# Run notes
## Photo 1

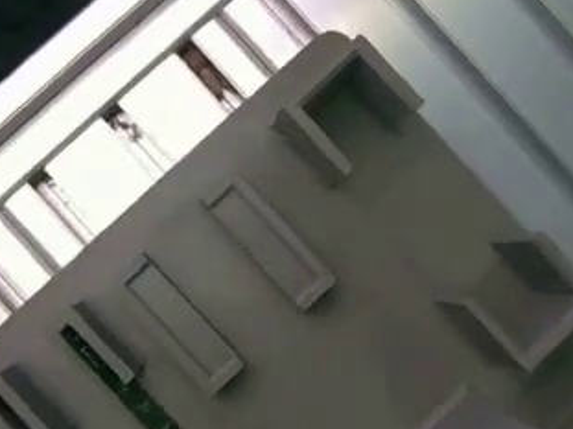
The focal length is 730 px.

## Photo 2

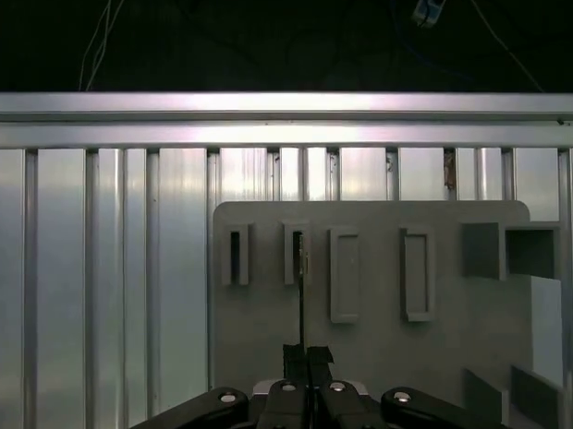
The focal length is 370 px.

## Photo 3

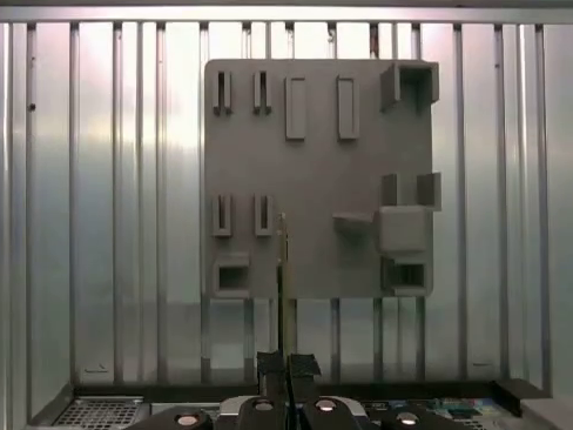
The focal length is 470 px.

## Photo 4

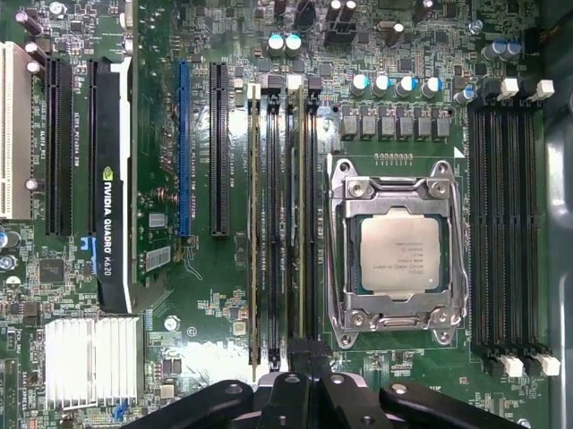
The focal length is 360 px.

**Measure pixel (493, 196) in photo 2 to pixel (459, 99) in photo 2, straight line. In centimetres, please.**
6.9

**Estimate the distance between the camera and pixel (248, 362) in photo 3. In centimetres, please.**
42.9

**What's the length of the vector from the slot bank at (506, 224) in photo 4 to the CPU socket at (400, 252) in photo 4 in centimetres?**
6.7

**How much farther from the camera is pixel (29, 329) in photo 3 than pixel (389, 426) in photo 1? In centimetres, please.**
12.2

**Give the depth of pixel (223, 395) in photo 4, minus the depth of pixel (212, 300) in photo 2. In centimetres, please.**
-14.1

